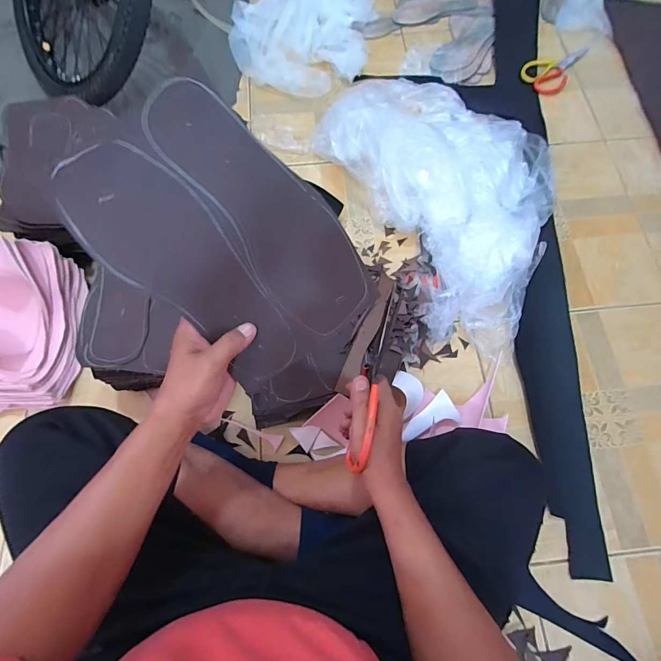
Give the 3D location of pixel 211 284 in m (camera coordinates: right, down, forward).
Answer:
(-0.113, -0.044, 0.340)

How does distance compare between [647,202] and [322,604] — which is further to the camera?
[647,202]

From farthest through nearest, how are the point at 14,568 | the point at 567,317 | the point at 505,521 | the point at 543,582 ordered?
the point at 567,317
the point at 543,582
the point at 505,521
the point at 14,568

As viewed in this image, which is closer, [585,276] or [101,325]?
[101,325]

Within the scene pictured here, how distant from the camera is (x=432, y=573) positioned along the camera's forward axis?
1.133ft

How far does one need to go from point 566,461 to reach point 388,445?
365 millimetres

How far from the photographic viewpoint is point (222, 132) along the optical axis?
320 mm

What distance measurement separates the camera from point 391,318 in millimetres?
649

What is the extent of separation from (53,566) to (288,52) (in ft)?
3.463

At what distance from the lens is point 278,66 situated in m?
0.868

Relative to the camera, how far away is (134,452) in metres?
0.316

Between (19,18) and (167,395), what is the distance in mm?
1064

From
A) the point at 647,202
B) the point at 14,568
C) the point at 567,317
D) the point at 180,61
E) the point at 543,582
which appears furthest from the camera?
the point at 180,61

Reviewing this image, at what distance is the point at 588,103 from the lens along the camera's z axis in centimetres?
84.4

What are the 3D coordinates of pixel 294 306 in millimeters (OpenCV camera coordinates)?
(-38, -25, 376)

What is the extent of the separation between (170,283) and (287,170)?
0.500ft

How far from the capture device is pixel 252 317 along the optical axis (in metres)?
0.366

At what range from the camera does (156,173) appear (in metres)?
0.314

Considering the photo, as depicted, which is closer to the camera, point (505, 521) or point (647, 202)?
point (505, 521)

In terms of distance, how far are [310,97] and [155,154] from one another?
0.698m

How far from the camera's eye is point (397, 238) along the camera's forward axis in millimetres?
729

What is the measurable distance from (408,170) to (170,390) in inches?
21.71

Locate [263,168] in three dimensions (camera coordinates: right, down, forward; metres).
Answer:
(-0.062, -0.150, 0.330)
